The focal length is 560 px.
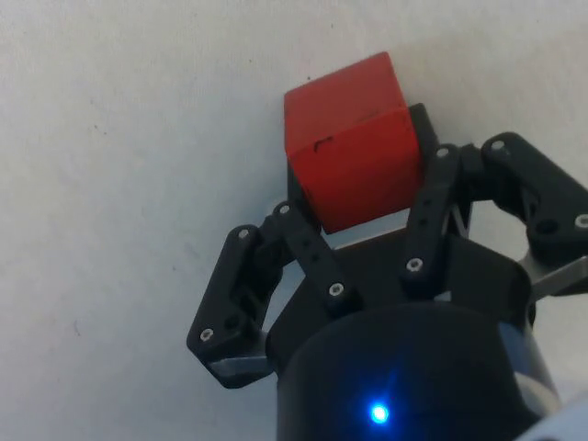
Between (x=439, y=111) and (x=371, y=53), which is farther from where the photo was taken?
(x=439, y=111)

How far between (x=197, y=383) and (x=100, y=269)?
0.124 metres

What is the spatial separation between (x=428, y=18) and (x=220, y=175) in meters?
0.126

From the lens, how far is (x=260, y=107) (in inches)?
10.60

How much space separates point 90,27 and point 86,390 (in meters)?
0.264

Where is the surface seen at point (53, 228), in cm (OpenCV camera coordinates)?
(-13.2, -0.1, 30.6)

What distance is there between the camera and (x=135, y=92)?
259 millimetres

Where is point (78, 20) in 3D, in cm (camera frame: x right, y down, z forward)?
(-9.2, -8.8, 23.8)

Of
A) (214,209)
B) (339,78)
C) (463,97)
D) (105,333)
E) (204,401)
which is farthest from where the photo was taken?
(204,401)

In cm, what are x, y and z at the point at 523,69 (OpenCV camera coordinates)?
(10.9, -7.7, 26.9)

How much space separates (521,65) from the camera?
0.879 feet

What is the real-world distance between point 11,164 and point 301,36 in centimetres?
15.6

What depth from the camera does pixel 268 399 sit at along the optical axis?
1.385 feet

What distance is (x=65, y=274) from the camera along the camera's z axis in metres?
0.328

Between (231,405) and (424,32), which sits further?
(231,405)

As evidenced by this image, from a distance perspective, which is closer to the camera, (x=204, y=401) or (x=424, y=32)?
(x=424, y=32)

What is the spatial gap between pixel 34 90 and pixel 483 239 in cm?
25.6

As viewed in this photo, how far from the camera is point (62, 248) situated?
12.44 inches

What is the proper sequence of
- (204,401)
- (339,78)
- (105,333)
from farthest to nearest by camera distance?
1. (204,401)
2. (105,333)
3. (339,78)

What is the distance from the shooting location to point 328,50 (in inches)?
10.02

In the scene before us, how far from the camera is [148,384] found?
401 mm

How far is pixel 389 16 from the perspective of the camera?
24.7cm

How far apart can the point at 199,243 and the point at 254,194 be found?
0.047 meters
